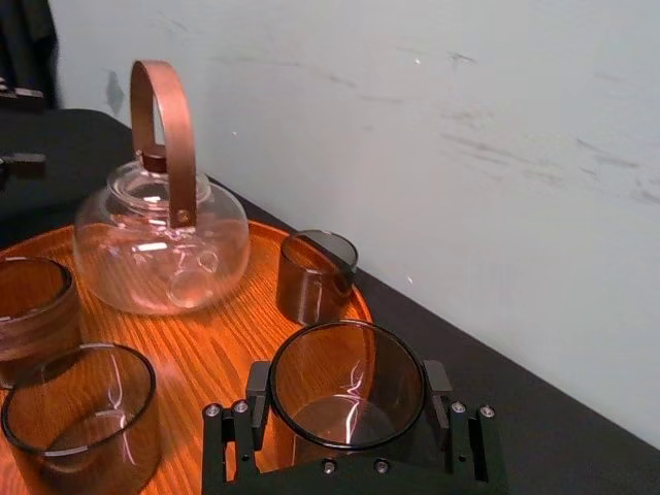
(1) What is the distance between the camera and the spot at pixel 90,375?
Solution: Roughly 232 mm.
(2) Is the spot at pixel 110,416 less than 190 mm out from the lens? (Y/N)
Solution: N.
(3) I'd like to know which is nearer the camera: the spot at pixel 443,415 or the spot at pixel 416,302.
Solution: The spot at pixel 443,415.
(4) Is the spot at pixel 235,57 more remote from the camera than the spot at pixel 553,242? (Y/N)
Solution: Y.
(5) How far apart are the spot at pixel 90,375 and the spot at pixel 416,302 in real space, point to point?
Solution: Roughly 283 mm.
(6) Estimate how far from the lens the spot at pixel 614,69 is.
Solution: Roughly 254 mm.
